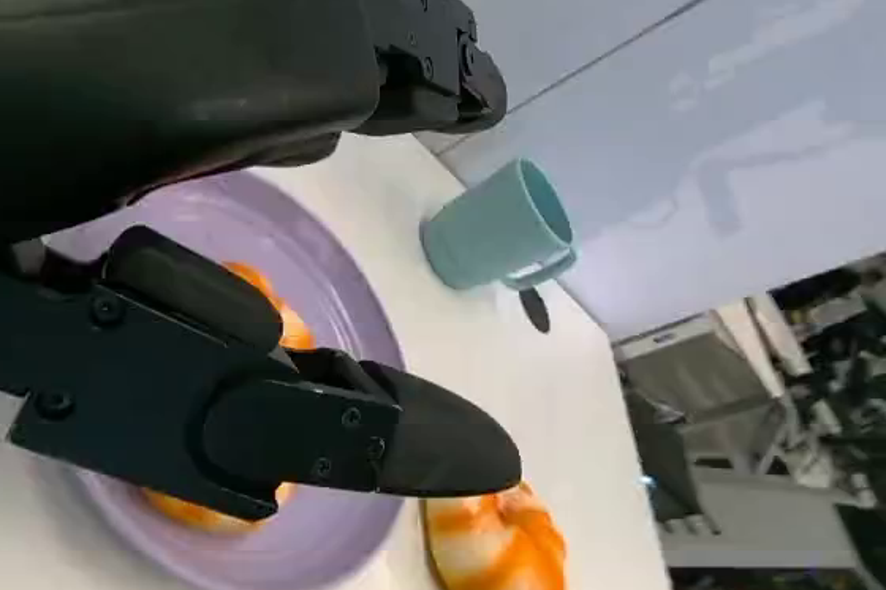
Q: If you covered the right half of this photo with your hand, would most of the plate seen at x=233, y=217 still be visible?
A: Yes
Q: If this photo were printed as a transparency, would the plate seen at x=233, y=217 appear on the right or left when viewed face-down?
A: Right
